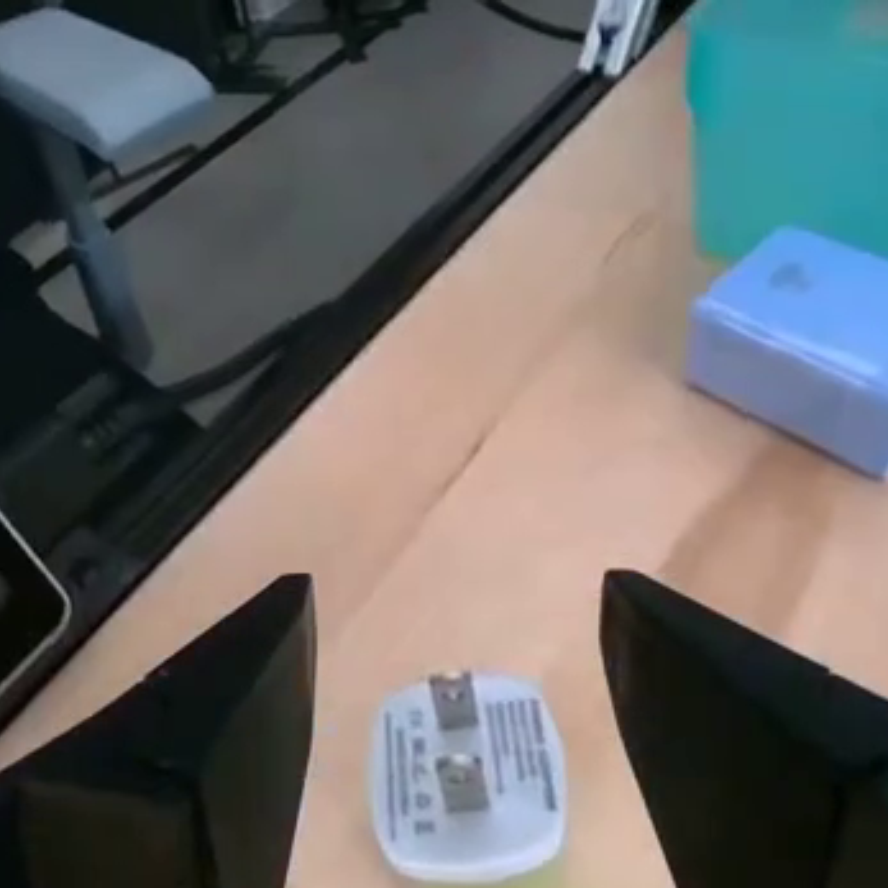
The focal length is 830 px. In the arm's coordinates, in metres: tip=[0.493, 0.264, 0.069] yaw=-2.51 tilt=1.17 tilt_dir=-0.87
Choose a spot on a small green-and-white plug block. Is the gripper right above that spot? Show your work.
Small green-and-white plug block: at (461, 786)
Where the gripper would land: (491, 723)
Offset right in the picture ≈ -0.006 m
Offset up in the picture ≈ -0.009 m
Picture right, in the arm's axes = (cos(yaw), sin(yaw)) = (cos(-2.51), sin(-2.51)) = (-0.807, -0.590)
Picture up, in the arm's axes = (-sin(yaw), cos(yaw)) = (0.590, -0.807)
Move = offset right · picture right + offset up · picture up = -0.006 · (-0.807, -0.590) + (-0.009) · (0.590, -0.807) = (0.000, 0.011) m
Target = tip + move = (0.493, 0.264) + (0.000, 0.011) = (0.493, 0.275) m
Distance to move = √(0.000² + 0.011²) = 0.011 m
Lined up (within 0.02 m)? 0.011 < 0.02, so yes
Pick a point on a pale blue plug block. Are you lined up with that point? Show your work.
Pale blue plug block: at (853, 346)
Where the gripper would land: (491, 723)
Offset right in the picture ≈ 0.089 m
Offset up in the picture ≈ 0.088 m
Picture right, in the arm's axes = (cos(yaw), sin(yaw)) = (cos(-2.51), sin(-2.51)) = (-0.807, -0.590)
Picture up, in the arm's axes = (-sin(yaw), cos(yaw)) = (0.590, -0.807)
Move = offset right · picture right + offset up · picture up = 0.089 · (-0.807, -0.590) + 0.088 · (0.590, -0.807) = (-0.020, -0.124) m
Target = tip + move = (0.493, 0.264) + (-0.020, -0.124) = (0.473, 0.140) m
Distance to move = √((-0.020)² + (-0.124)²) = 0.126 m
Lined up (within 0.02 m)? 0.126 ≥ 0.02, so no
